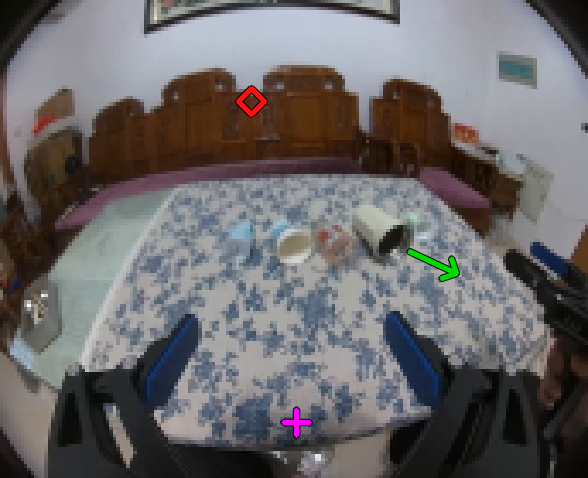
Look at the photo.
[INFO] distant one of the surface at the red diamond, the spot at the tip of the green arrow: surface at the red diamond
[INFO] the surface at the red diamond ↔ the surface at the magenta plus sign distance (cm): 154.8
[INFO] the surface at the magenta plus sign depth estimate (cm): 21.0
